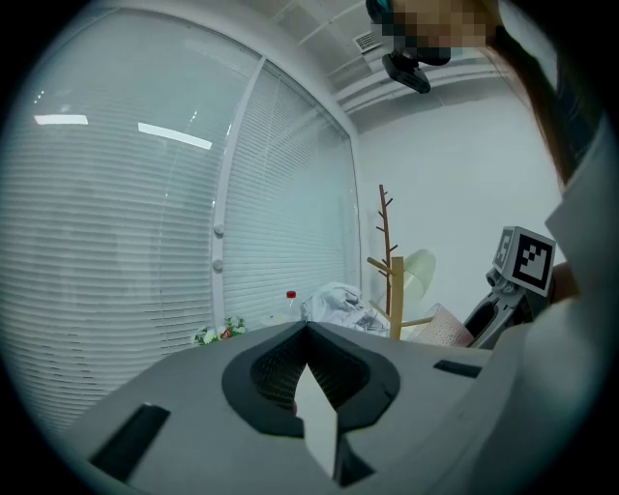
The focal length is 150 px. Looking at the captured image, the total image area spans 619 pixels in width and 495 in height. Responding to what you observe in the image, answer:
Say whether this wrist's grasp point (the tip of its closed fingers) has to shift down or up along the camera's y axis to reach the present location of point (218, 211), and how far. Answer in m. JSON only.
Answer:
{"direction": "up", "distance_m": 0.163}

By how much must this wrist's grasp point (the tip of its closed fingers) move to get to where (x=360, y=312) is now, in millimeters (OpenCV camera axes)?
(215, 232, 470)

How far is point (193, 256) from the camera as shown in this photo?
35.1 centimetres

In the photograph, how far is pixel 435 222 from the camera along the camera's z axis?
101.2cm

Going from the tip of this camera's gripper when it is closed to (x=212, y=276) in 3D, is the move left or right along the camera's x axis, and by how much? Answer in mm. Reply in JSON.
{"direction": "left", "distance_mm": 289}

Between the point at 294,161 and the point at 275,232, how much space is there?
1.301 feet

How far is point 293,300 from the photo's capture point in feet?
1.58

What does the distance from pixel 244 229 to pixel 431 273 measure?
54.0cm

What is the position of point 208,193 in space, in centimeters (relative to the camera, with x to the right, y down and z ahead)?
(-30.8, -16.4, 38.4)

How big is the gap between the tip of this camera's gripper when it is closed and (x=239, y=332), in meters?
0.34

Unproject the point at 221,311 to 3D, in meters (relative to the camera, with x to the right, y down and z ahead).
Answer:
(-0.262, 0.198, 0.385)

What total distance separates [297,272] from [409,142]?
5.452 ft

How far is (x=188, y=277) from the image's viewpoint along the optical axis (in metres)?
0.33

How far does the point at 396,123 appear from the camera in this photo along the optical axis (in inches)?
46.87

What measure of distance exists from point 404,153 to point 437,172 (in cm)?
38.1

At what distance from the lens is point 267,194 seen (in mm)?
559

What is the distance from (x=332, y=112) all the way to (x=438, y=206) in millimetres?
1258

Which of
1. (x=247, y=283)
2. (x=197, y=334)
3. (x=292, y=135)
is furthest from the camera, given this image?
(x=292, y=135)

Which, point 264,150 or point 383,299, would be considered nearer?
point 264,150

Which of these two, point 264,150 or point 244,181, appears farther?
point 264,150

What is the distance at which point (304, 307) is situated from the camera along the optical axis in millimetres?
616

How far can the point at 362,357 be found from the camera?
51 millimetres

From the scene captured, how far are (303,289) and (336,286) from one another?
6.19 inches

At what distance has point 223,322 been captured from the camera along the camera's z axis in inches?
14.69

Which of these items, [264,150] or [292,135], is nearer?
[264,150]

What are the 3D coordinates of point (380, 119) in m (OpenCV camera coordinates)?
(0.857, -1.520, 1.302)

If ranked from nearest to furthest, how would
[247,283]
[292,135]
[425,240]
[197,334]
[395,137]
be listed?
[197,334] → [247,283] → [292,135] → [425,240] → [395,137]
